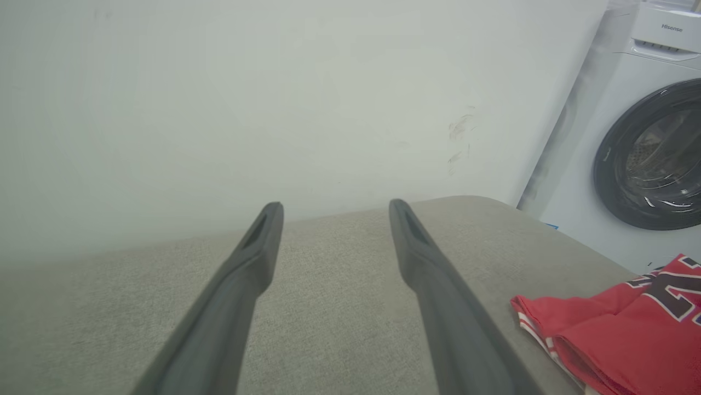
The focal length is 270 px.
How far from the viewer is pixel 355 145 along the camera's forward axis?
59.8 cm

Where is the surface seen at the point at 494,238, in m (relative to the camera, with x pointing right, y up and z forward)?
(0.231, -0.080, 0.424)

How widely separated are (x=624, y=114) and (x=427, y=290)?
115.6cm

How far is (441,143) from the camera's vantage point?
732 millimetres

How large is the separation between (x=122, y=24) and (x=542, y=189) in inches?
49.98

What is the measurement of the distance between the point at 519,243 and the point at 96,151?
657mm

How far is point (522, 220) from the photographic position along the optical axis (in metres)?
0.504

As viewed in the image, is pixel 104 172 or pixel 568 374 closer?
pixel 568 374

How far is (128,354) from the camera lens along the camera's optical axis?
0.639 feet

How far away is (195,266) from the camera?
0.960 ft

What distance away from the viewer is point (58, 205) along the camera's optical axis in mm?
382

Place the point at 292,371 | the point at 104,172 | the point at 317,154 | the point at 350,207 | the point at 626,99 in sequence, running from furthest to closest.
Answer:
the point at 626,99
the point at 350,207
the point at 317,154
the point at 104,172
the point at 292,371

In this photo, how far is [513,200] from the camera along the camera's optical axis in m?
1.081

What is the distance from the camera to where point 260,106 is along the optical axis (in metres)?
0.465

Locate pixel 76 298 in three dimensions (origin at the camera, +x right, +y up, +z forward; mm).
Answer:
(-255, -104, 237)

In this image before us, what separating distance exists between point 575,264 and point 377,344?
14.13 inches
